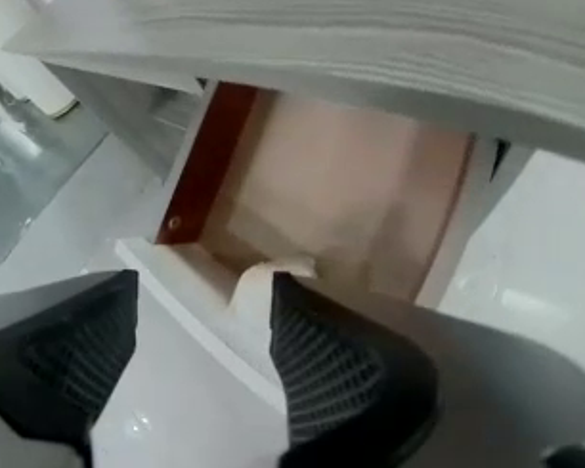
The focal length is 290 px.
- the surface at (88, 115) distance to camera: 88.5 centimeters
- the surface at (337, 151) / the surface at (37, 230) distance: 98.7 centimeters
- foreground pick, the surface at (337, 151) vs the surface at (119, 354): the surface at (119, 354)
